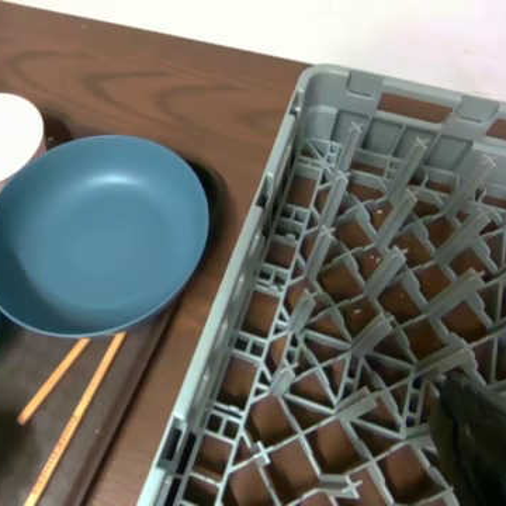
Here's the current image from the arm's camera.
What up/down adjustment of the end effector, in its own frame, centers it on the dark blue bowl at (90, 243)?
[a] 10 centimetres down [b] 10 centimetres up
a
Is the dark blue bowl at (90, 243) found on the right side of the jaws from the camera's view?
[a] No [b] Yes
a
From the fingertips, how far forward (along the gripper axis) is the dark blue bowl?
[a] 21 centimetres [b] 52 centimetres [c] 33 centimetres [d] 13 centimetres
c
